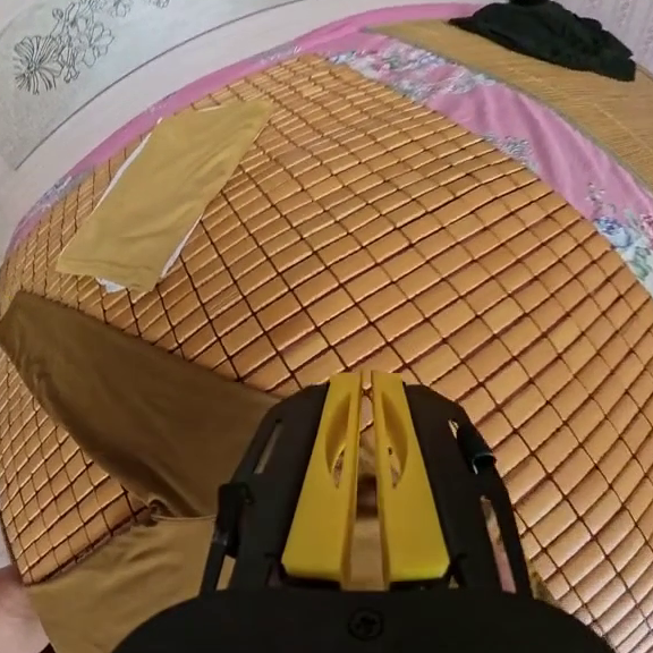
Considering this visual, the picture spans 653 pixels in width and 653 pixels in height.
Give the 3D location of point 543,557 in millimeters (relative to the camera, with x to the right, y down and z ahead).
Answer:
(153, 162, 152)

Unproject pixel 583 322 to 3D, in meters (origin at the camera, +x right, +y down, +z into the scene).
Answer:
(0.220, -0.011, 0.218)

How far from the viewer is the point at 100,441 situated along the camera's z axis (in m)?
0.246

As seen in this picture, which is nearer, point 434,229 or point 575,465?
point 575,465

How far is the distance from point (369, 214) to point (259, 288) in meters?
0.122

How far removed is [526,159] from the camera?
307mm

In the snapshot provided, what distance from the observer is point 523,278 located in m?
0.243

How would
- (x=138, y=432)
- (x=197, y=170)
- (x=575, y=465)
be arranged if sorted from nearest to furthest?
(x=575, y=465) → (x=138, y=432) → (x=197, y=170)

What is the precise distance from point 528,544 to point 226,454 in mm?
236

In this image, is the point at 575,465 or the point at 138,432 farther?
the point at 138,432

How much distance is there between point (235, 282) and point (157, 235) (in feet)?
0.392

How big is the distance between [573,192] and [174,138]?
1.699ft

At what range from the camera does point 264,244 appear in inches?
11.71

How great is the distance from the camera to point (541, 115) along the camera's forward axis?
1.151 feet

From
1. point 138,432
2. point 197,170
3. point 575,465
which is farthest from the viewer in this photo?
point 197,170

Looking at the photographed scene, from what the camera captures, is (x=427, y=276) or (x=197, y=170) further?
(x=197, y=170)

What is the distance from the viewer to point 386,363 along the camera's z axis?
0.755 feet

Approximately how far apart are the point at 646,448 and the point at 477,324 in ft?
0.620

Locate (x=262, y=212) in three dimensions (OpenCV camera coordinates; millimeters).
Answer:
(-67, -118, 321)

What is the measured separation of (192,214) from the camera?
0.323 m

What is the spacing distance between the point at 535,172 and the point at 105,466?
534 millimetres

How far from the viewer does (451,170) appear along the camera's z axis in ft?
1.000

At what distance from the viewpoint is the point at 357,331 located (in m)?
0.247
